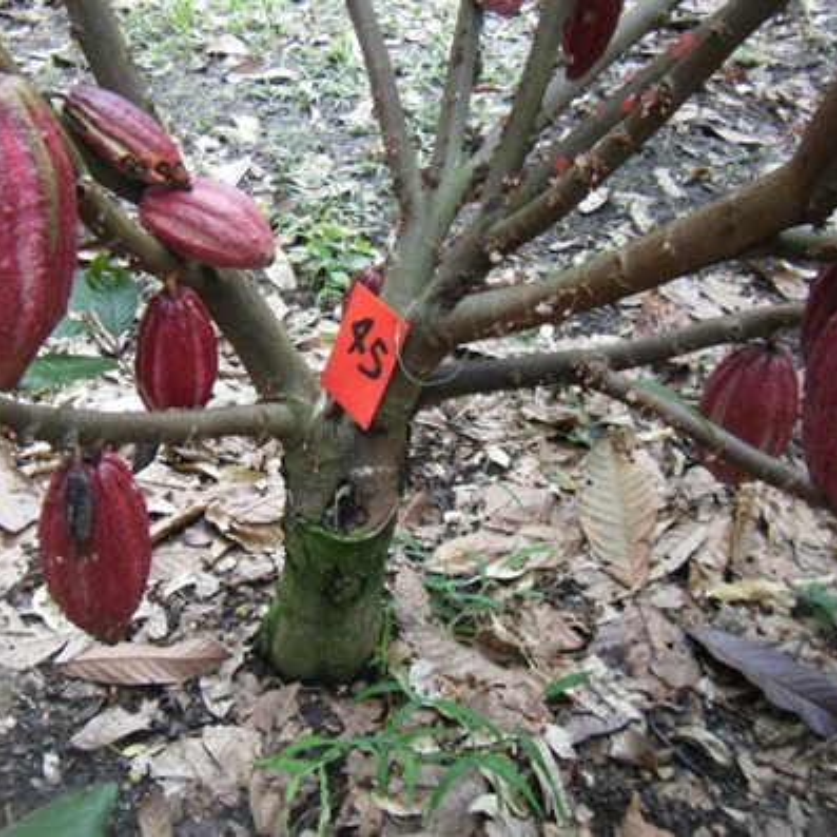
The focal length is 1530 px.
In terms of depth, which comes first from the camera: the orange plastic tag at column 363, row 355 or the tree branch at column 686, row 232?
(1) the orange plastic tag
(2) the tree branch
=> 2
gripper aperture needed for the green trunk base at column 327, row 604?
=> 0.1 m
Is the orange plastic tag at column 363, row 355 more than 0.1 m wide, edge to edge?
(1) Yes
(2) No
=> 2
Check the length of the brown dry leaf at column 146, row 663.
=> 0.2 m
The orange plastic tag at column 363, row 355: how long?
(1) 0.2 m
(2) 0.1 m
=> 2
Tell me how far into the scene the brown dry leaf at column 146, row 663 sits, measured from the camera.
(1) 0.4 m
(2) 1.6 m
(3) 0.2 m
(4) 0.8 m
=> 2
